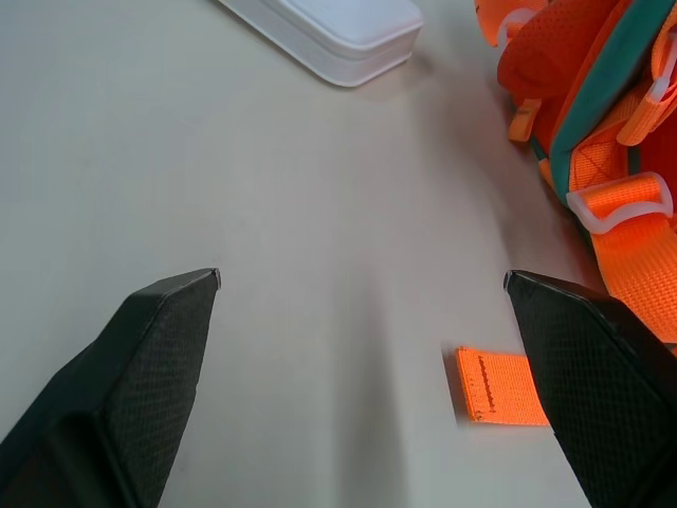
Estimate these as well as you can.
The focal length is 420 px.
The z-distance from the camera to point column 468, row 199 is 21 centimetres.
In the comparison between point column 298, row 358 and point column 286, row 82, the closer to the camera is point column 298, row 358.
Looking at point column 357, row 95 and point column 635, row 306, the camera sits closer to point column 635, row 306.
The Euclidean distance from point column 273, row 487 to point column 298, row 358 measures 4 centimetres.
The range from the camera to point column 426, row 73 is 26 centimetres.
